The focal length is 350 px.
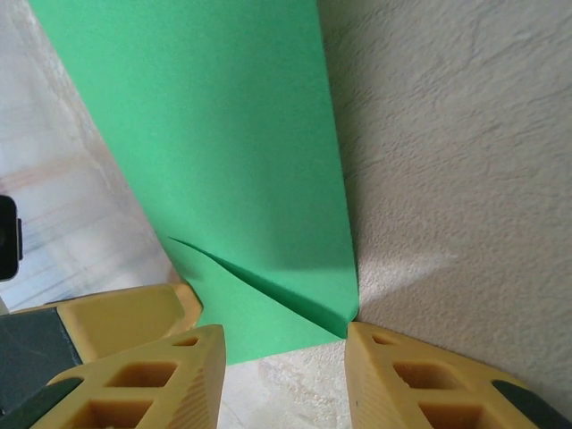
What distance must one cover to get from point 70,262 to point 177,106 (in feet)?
1.358

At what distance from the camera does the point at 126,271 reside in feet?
0.790

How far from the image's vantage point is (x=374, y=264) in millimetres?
77

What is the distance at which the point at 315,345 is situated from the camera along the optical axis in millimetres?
108

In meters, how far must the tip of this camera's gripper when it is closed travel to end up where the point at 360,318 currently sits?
0.021

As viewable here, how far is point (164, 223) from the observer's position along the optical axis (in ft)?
0.477

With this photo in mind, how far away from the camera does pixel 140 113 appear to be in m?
0.112

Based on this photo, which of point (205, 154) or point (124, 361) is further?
point (205, 154)

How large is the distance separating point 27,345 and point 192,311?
5.8 centimetres

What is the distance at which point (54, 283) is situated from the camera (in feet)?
1.979

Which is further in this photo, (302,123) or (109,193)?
(109,193)

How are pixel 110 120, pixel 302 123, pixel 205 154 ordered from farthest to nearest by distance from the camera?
pixel 110 120 → pixel 205 154 → pixel 302 123

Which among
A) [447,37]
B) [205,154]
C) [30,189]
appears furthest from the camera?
[30,189]

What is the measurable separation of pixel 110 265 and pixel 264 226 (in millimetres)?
218

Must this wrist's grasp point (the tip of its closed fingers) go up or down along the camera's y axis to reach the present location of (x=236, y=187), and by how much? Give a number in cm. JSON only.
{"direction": "up", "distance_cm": 4.1}

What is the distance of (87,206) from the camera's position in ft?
0.777

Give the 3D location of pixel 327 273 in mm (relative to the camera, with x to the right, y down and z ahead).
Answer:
(11, 15, 88)

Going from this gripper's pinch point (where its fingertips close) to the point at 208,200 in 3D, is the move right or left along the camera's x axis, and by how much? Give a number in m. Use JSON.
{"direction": "left", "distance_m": 0.024}

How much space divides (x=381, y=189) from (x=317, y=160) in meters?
0.014

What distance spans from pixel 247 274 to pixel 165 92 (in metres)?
0.061

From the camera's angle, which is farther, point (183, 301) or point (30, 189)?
point (30, 189)

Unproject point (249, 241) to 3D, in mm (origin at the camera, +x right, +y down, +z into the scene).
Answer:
(-10, 9, 105)

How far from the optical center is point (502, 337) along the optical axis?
0.063 metres

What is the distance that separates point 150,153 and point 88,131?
0.224 ft

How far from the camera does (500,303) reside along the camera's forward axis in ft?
0.198

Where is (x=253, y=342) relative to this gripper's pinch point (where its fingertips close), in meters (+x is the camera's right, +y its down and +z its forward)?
(-0.013, 0.018, 0.046)

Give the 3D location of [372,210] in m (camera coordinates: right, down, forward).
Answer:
(0.018, 0.000, 0.071)
